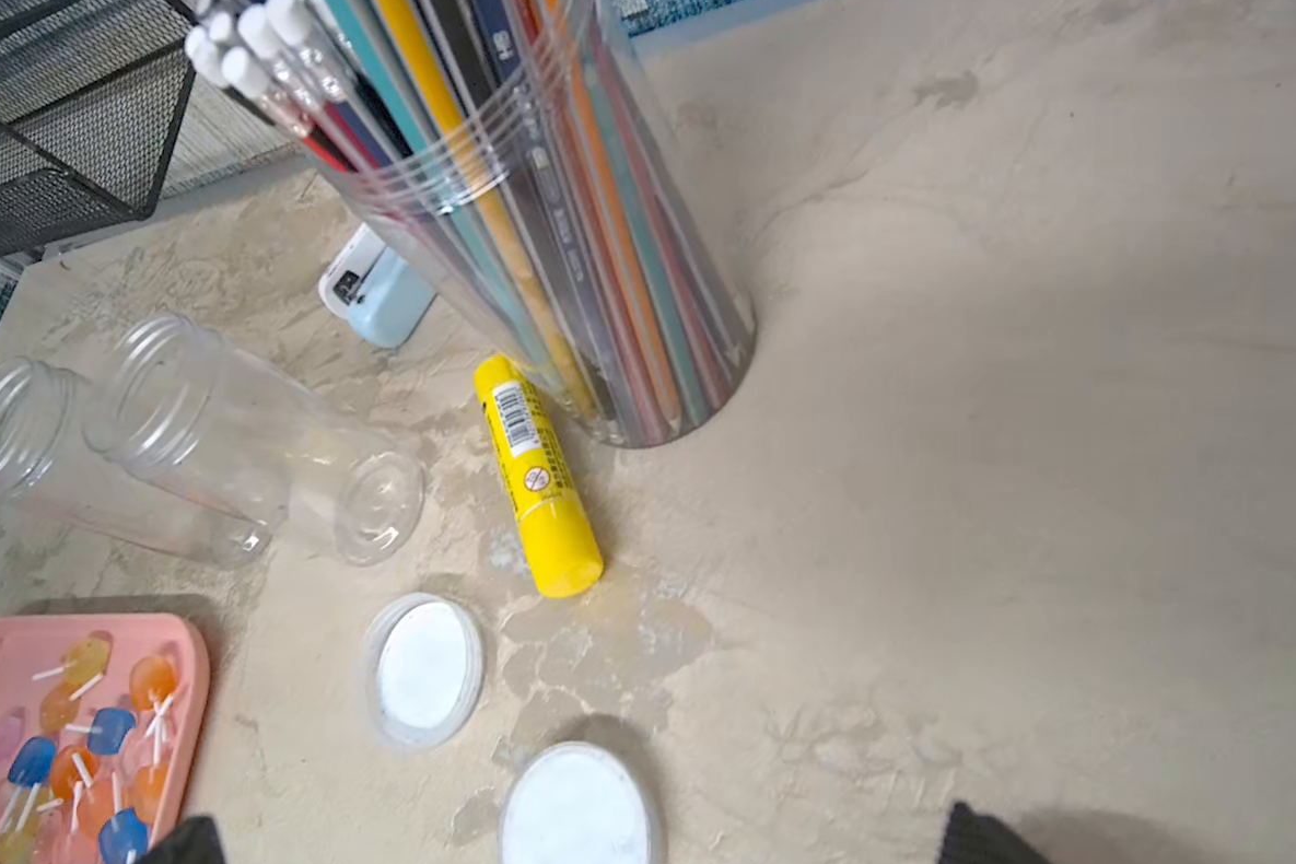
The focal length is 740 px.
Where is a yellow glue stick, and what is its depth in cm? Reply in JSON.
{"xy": [553, 527], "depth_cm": 26.7}
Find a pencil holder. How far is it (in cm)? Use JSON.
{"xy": [532, 213], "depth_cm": 18.9}
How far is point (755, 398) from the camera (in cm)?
27.3
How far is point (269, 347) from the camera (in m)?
0.43
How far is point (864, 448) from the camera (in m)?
0.25
